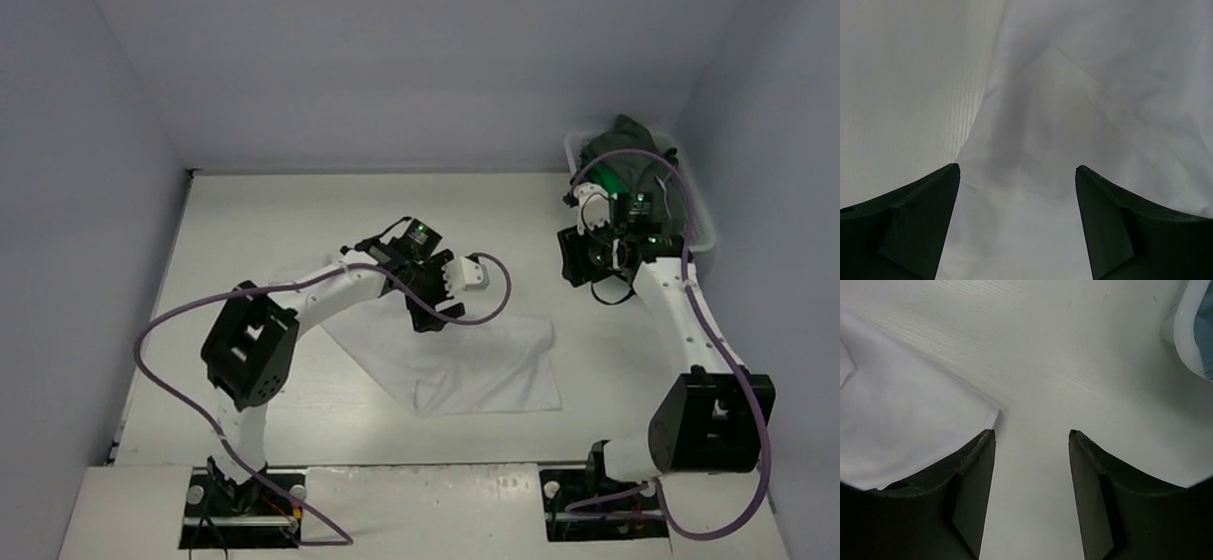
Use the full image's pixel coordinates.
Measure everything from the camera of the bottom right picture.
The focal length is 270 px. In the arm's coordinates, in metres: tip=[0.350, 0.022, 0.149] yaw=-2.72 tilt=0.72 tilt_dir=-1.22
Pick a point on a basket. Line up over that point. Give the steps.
Basket: pixel (1185, 329)
Spot straight below the gripper: (1026, 398)
Offset right in the image: about 0.111 m
Offset up in the image: about 0.062 m
Image right, in the arm's axes = (cos(yaw), sin(yaw)) = (cos(-2.72), sin(-2.72)) = (-0.912, -0.409)
Image up, in the arm's axes = (-sin(yaw), cos(yaw)) = (0.409, -0.912)
Move = offset right * image right + offset up * image up = 0.111 * (-0.912, -0.409) + 0.062 * (0.409, -0.912) = (-0.076, -0.102) m
Target = tip + move = (0.350, 0.022) + (-0.076, -0.102) = (0.274, -0.080) m
Distance to move = sqrt((-0.076)^2 + (-0.102)^2) = 0.127 m
Lined up before moving (within 0.02 m)? 0.127 >= 0.02, so no
